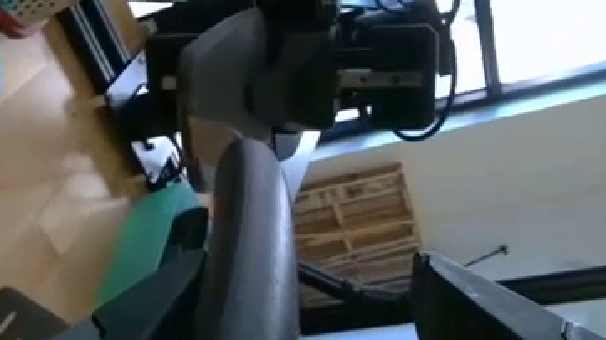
Question: What is the range offset of pixel (x=10, y=42) behind pixel (x=484, y=312) (meters)?
Answer: 0.400 meters

